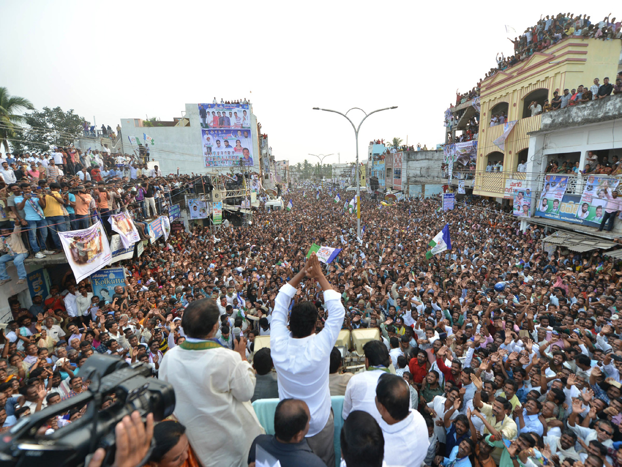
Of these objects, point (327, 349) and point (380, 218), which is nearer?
point (327, 349)

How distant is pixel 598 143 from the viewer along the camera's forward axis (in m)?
12.8

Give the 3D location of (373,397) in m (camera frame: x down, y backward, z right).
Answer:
(1.18, -2.37, 0.46)

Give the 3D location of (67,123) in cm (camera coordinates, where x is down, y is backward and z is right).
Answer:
(-1093, -3247, -2414)

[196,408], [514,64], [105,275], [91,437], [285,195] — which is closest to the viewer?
[91,437]

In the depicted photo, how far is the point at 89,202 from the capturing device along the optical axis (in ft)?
27.1

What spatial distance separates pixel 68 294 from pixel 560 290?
1182 cm

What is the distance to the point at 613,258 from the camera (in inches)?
395

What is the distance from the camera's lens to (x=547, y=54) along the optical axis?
52.9ft

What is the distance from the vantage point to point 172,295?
8.67m

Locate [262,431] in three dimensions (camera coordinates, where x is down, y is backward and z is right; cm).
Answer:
(133, -221, -33)

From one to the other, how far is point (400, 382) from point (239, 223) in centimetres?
2509

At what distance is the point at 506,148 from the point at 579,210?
7964 millimetres

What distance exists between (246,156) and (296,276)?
125 feet

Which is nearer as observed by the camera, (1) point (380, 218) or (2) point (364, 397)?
(2) point (364, 397)

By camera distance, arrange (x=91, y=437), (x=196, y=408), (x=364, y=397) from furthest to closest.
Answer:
(x=364, y=397) → (x=196, y=408) → (x=91, y=437)

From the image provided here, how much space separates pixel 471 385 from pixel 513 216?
14576 mm

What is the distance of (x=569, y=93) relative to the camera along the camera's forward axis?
1459cm

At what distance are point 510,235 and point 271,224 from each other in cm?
1348

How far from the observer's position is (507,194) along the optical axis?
1770 cm

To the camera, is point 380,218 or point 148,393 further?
point 380,218

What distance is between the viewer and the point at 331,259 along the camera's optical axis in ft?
32.0

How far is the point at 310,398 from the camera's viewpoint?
89.3 inches
